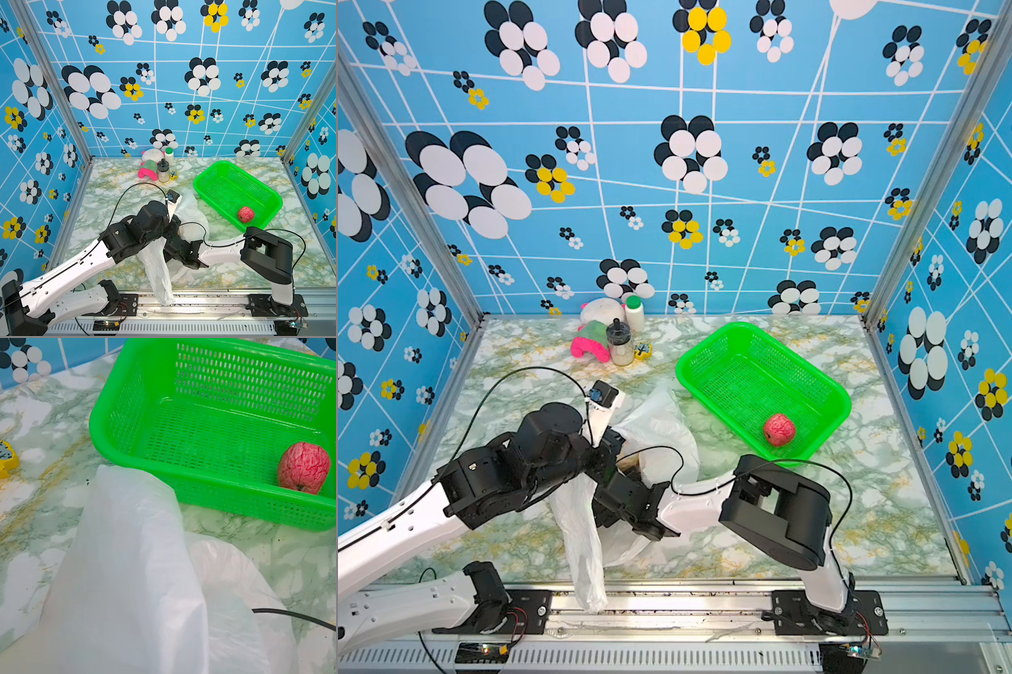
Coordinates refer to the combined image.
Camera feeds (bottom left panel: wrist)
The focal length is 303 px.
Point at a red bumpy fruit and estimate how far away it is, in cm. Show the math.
Location: (305, 466)
Endpoints: (280, 461), (328, 473)
Apparent size = sqrt((328 - 280)^2 + (473 - 461)^2) = 49 px
True size ≈ 6.7 cm
Depth = focal length * true size / apparent size = 303 * 6.7 / 49 = 41.4 cm
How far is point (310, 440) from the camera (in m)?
0.511
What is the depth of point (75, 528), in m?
0.395
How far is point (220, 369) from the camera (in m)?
0.479
